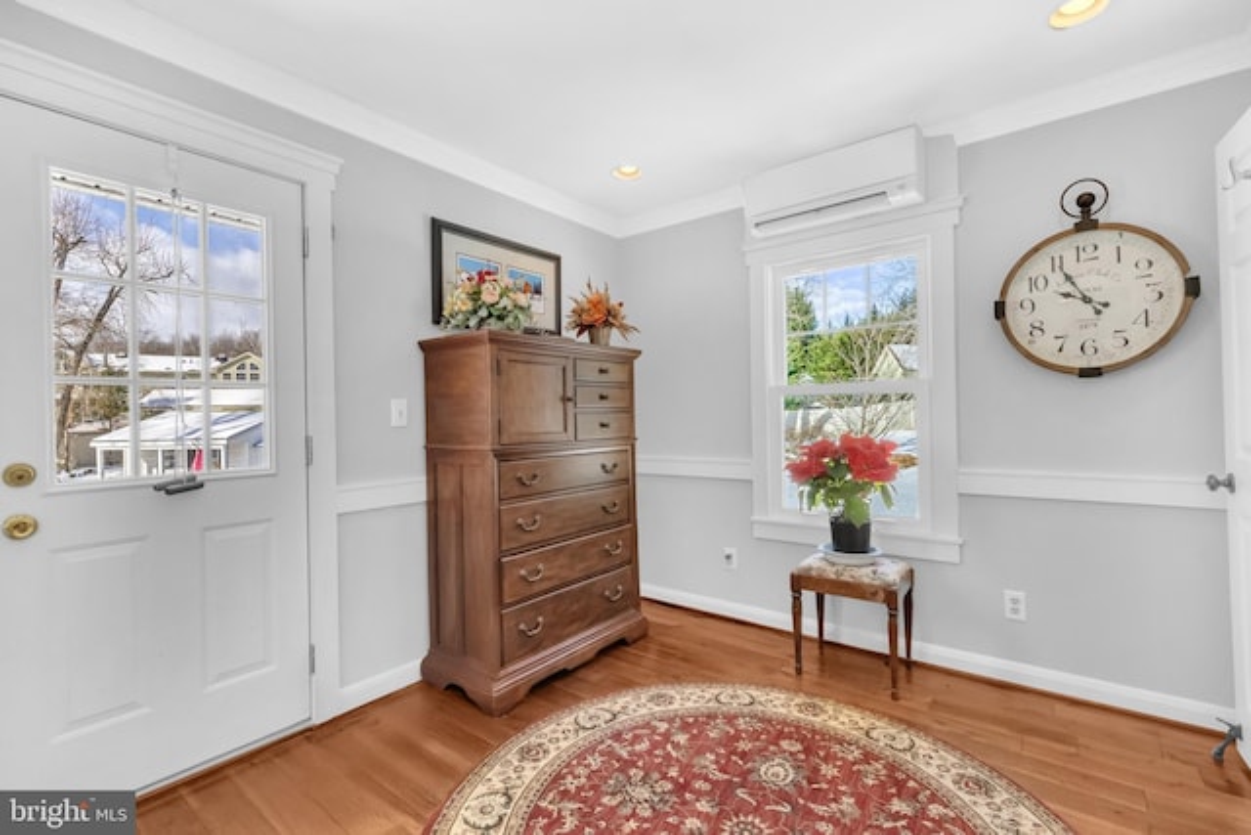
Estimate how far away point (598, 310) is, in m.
2.824
